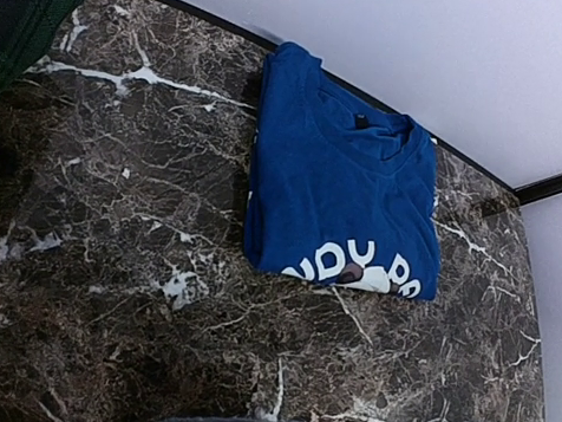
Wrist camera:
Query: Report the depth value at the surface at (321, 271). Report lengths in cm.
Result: About 31.1 cm from the camera.
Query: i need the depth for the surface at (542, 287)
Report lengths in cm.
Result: 72.2 cm, roughly.
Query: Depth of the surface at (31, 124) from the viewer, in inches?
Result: 8.9 in or so.
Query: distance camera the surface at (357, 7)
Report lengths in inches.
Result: About 14.5 in.
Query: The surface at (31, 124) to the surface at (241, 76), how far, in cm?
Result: Close to 19.0 cm.
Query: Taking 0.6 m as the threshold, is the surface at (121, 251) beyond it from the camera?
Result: No.
